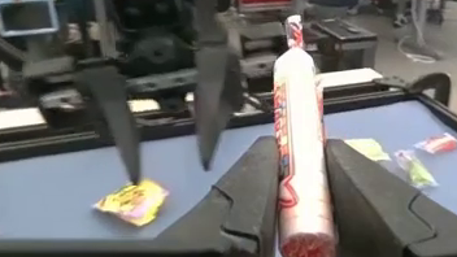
fingers to the pink stick candy near (x=294, y=155) how far
Answer in mm.
Answer: 12 millimeters
